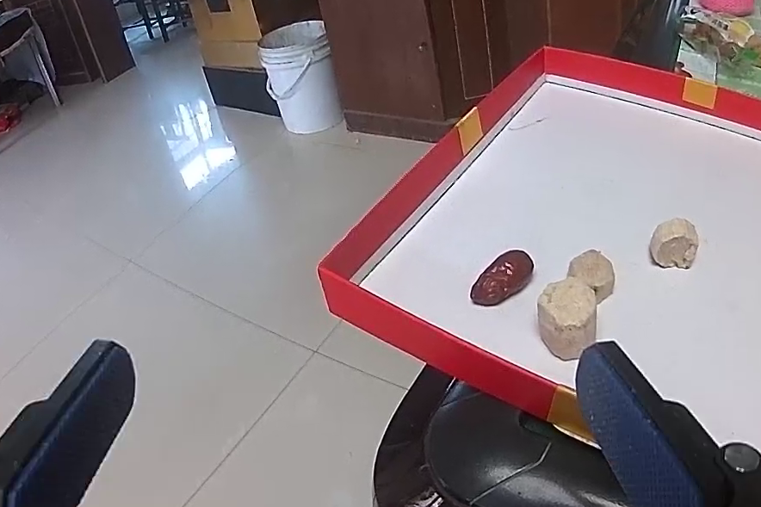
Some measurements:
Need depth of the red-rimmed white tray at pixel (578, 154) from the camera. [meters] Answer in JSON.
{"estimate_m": 0.302}

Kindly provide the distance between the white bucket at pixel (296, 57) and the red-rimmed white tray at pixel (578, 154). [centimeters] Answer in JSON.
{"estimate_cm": 166.3}

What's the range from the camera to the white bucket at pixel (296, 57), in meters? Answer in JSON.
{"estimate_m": 1.863}

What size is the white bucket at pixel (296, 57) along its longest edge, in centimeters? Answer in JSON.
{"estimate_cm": 43.4}

